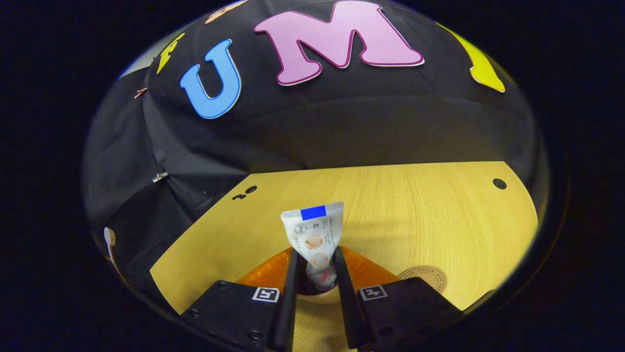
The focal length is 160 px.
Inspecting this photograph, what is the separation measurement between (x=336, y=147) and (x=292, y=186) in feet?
0.636

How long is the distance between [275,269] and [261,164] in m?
0.563

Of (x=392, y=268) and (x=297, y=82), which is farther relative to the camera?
(x=297, y=82)

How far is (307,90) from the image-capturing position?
12.97 inches

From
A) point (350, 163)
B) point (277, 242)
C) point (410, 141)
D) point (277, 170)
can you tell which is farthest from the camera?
point (277, 170)

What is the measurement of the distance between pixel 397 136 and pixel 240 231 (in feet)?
1.651

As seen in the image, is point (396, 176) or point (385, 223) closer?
point (385, 223)

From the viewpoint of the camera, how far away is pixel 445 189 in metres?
0.267

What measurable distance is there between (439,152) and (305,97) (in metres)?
0.407

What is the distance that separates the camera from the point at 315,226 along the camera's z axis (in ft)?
0.386

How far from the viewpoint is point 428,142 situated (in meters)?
0.327

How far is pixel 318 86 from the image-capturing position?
315 millimetres

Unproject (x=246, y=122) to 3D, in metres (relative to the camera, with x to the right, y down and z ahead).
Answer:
(-0.219, -0.216, 0.452)

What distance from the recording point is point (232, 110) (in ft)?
1.384

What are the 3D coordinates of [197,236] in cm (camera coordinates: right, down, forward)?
(-40.0, 21.9, 39.9)

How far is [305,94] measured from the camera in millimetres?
339

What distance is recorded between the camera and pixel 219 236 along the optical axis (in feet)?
1.219
